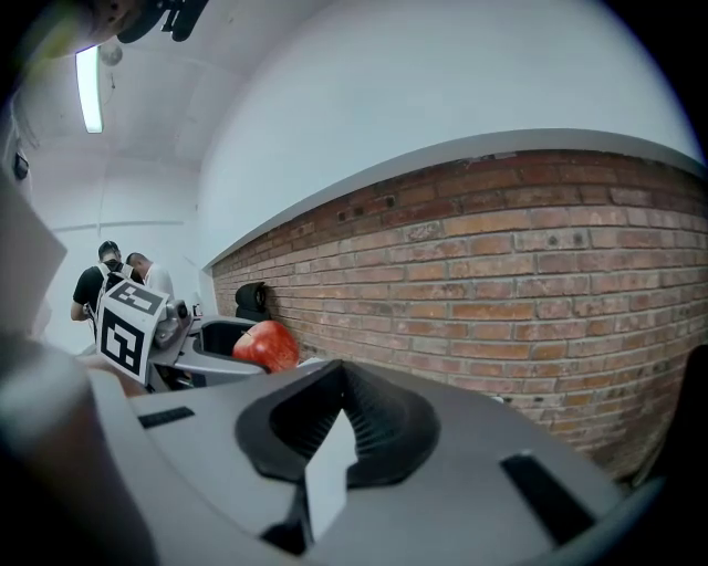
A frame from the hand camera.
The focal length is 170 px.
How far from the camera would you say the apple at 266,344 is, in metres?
~0.167 metres.
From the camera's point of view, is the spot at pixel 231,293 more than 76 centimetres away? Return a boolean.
True
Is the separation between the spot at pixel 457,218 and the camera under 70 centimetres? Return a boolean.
True
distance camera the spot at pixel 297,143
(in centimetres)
~49.8 centimetres.
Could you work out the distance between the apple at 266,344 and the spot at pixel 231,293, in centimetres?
~169.5 centimetres.
